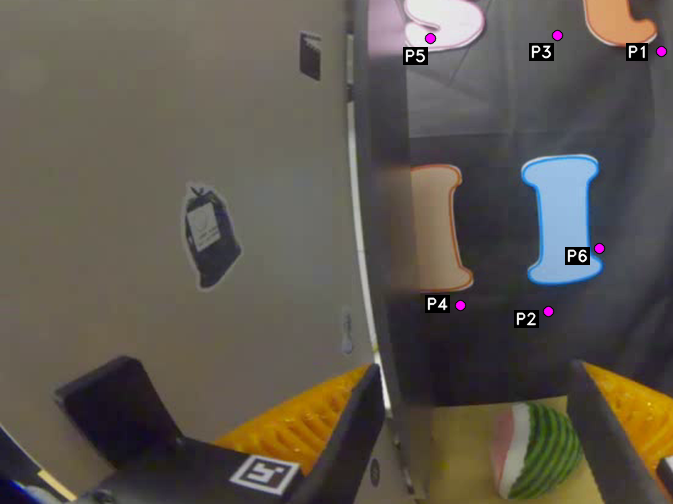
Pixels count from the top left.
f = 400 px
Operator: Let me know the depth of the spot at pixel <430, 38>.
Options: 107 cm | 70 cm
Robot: 70 cm
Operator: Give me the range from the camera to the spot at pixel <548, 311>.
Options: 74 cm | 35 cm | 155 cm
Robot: 74 cm
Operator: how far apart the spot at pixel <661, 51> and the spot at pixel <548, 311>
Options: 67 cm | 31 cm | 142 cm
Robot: 67 cm
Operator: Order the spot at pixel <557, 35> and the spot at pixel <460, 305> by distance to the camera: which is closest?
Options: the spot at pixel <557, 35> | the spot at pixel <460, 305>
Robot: the spot at pixel <557, 35>
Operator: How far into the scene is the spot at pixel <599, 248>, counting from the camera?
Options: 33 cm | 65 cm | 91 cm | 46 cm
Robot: 65 cm
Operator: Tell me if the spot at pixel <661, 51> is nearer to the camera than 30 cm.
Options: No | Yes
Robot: No
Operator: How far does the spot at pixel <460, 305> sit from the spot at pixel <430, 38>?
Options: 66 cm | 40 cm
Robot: 66 cm
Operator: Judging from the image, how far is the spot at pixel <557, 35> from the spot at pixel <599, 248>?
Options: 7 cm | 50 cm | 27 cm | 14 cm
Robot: 50 cm
